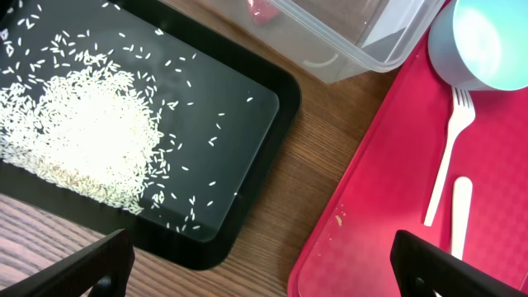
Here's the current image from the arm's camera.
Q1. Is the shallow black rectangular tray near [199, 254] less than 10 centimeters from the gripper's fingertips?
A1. No.

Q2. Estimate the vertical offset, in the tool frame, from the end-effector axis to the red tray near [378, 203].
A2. 11.0 centimeters down.

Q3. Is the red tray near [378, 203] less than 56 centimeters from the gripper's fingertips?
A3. Yes.

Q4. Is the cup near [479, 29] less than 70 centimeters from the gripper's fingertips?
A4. Yes.

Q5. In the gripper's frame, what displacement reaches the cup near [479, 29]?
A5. 24.9 centimeters right / 6.2 centimeters up / 26.7 centimeters forward.

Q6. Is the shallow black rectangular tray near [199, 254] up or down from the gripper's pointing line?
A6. Down.

